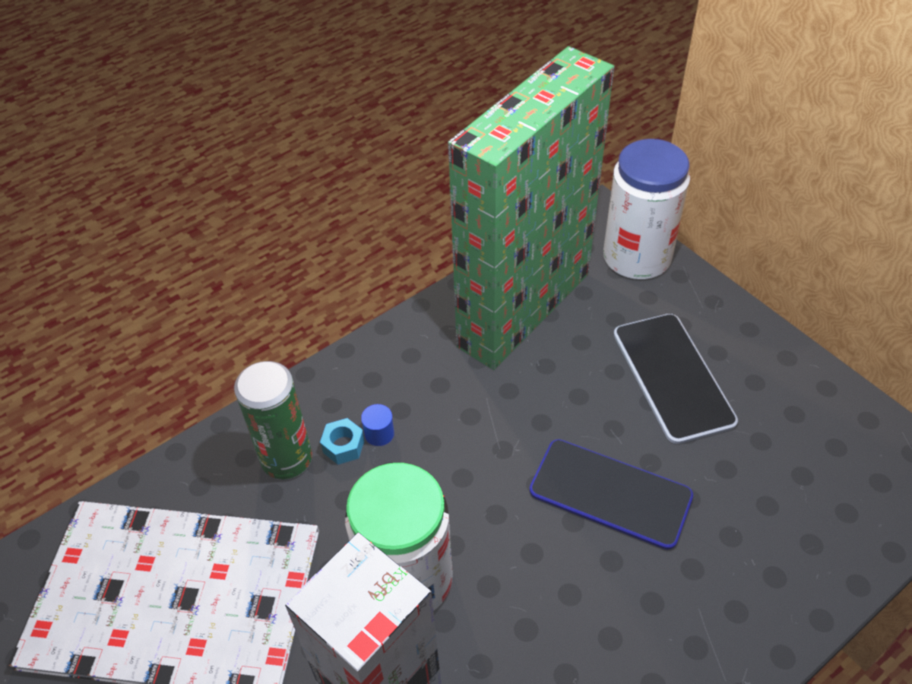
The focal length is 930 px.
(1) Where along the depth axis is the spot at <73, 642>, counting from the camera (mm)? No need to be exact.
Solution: 827 mm
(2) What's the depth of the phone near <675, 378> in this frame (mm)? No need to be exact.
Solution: 997 mm
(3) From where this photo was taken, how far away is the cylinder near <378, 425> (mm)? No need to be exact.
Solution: 941 mm
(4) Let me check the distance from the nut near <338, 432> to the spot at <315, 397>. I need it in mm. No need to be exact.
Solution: 61 mm
